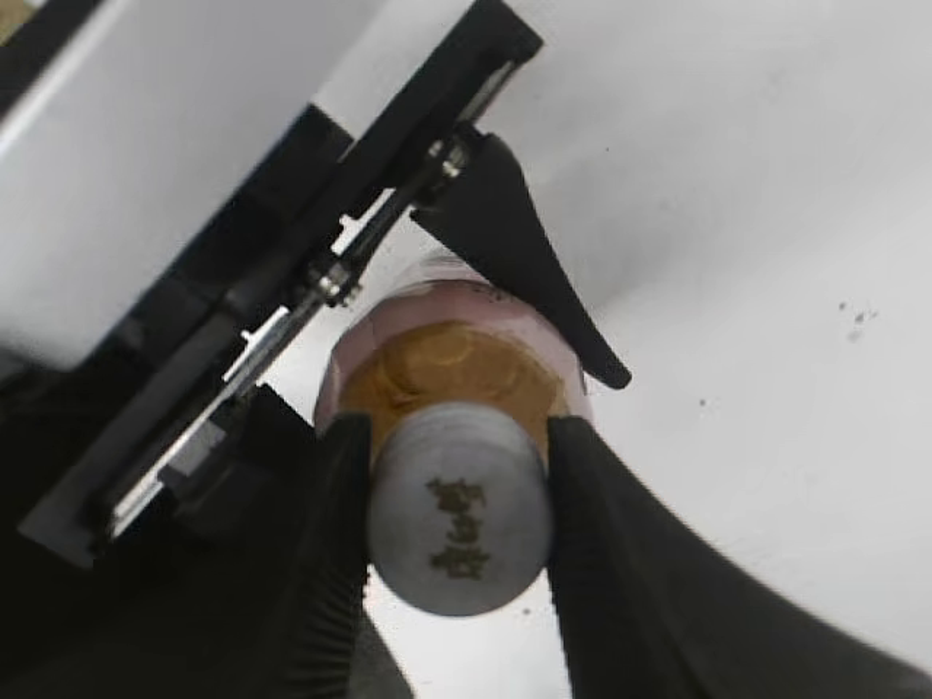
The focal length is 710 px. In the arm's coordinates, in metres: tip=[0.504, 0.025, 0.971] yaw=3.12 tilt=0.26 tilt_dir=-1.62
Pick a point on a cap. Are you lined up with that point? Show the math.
Cap: pixel (459, 510)
Where the gripper would land: (462, 472)
Error right in the image ~ -0.001 m
Error up in the image ~ 0.002 m
Image right, in the arm's axes = (cos(yaw), sin(yaw)) = (cos(3.12), sin(3.12)) = (-1.000, 0.022)
Image up, in the arm's axes = (-sin(yaw), cos(yaw)) = (-0.022, -1.000)
Move = error right * image right + error up * image up = -0.001 * (-1.000, 0.022) + 0.002 * (-0.022, -1.000) = (0.001, -0.002) m
Target = tip + move = (0.504, 0.025) + (0.001, -0.002) = (0.505, 0.023) m
Distance to move = sqrt(0.001**2 + (-0.002)**2) = 0.002 m
Lined up (within 0.02 m)? 0.002 < 0.02, so yes
